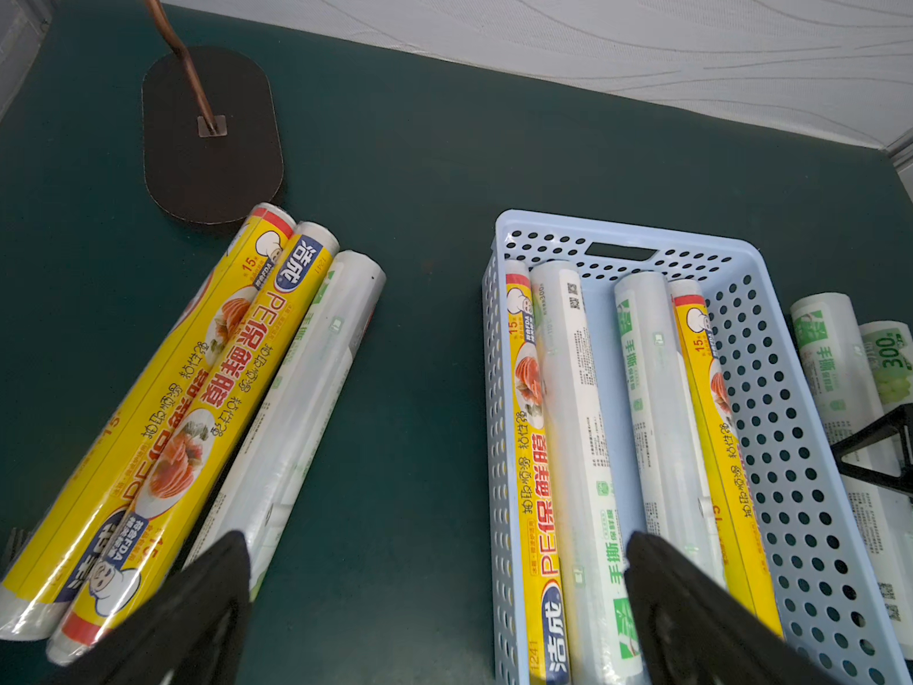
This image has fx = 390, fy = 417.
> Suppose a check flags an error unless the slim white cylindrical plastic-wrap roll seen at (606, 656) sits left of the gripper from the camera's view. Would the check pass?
no
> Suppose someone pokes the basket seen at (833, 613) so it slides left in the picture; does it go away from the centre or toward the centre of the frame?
toward the centre
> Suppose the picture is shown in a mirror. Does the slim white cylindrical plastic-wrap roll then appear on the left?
yes
